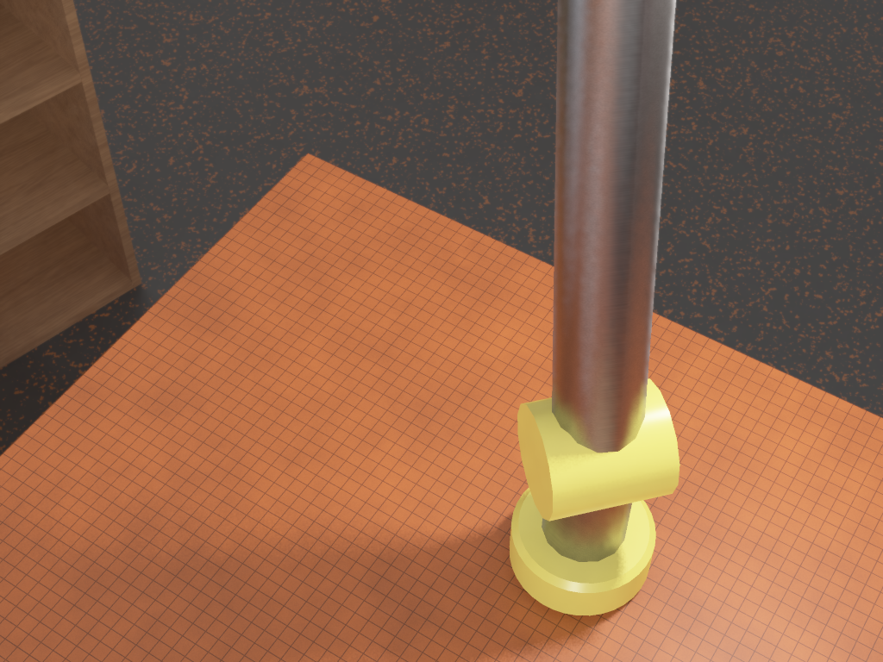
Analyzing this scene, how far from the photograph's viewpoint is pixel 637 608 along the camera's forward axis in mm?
821

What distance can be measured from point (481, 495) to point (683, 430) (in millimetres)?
142

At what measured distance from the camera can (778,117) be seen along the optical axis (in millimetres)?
2159

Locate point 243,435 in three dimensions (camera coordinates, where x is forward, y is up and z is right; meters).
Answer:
(0.899, -0.068, -0.128)

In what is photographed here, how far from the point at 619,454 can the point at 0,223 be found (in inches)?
47.61

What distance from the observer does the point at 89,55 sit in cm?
224.4

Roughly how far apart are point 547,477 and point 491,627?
13.1 centimetres

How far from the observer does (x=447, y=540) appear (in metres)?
0.850

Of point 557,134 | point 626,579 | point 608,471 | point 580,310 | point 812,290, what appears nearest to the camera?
point 557,134

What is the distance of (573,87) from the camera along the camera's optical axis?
1.946 ft

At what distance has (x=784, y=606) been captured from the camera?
823mm

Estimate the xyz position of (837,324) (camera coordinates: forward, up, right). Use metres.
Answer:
(1.892, 0.009, 0.540)

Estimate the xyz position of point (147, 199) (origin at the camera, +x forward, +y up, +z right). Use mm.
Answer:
(2037, 193, -432)

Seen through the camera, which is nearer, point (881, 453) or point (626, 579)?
point (626, 579)

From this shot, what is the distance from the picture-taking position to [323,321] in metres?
0.961

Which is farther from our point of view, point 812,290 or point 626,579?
point 812,290

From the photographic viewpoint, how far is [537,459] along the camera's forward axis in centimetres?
74.1

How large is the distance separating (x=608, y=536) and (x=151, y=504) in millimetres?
287

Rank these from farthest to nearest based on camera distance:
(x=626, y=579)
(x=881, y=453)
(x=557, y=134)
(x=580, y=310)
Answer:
(x=881, y=453) > (x=626, y=579) > (x=580, y=310) > (x=557, y=134)

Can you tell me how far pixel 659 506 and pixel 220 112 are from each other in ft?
4.756

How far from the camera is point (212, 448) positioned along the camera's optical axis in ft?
2.928

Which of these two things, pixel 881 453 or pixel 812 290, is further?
pixel 812 290

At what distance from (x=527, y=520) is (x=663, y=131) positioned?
11.43 inches
